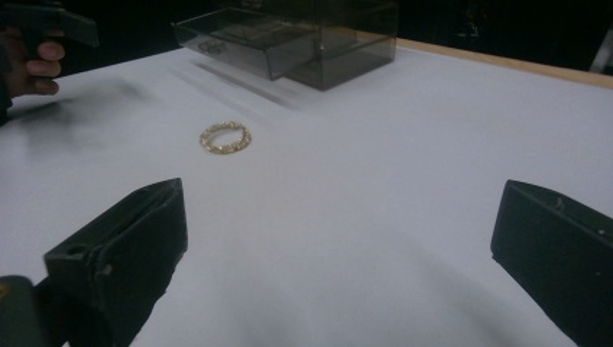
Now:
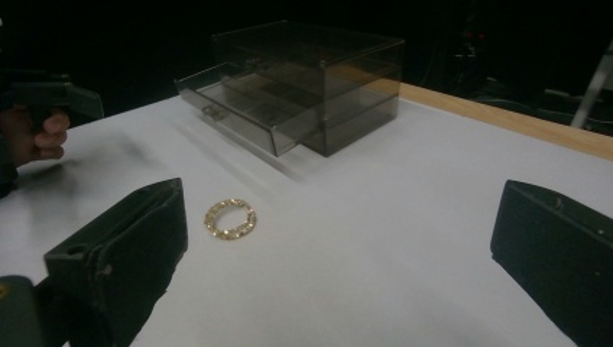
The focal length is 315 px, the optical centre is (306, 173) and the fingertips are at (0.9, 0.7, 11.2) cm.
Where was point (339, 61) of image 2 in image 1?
out of view
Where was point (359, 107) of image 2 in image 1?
[356, 42]
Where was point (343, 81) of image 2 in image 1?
[339, 14]
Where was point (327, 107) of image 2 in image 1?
[324, 36]
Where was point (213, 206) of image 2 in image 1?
[209, 127]
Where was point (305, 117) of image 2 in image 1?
[301, 46]
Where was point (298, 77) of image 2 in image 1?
[294, 10]
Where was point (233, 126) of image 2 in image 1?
[229, 59]
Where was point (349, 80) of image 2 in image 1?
[345, 14]
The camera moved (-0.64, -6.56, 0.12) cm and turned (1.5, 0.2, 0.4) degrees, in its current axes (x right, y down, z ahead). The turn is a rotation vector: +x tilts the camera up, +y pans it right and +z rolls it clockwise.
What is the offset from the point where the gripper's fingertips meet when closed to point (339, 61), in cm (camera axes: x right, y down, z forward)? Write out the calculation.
In image 1: out of view, so can't triangulate
Depth: about 31.1 cm
Right of the camera = (x - centre x) * depth / focal length = (339 - 306) * 31.1 / 315 = 3.3 cm
Down from the camera = (y - centre y) * depth / focal length = (61 - 173) * 31.1 / 315 = -11.1 cm
Offset = (right, down, depth) - fingertips = (3.3, -11.1, 31.1) - (0.9, 0.7, 11.2) = (2.4, -11.8, 19.9) cm
If I closed now, would that point be between the fingertips? no
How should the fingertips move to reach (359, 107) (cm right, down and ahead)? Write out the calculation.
In image 1: (356, 42)
Lens distortion: small
Without the rotation = (356, 42) rotated by (-1.5, -0.2, -0.4) degrees = (353, 51)
Shift in y = 51 - 107 = -56 px
Pixels from centre = 51 - 173 = -122 px
Depth = (focal length * move down - pixels from centre * move ahead) / shift = (315 * (-6.56) - (-122) * 0.12) / (-56) = (-2066.4 - (-14.64)) / (-56) = -2051.76 / (-56) = 36.6 cm
Right of the camera = (x - centre x) * depth / focal length = (359 - 306) * 36.6 / 315 = 6.2 cm
Down from the camera = (y - centre y) * depth / focal length = (107 - 173) * 36.6 / 315 = -7.7 cm
Offset = (right, down, depth) - fingertips = (6.2, -7.7, 36.6) - (0.9, 0.7, 11.2) = (5.3, -8.4, 25.4) cm
If I closed now, would that point be between the fingertips? no
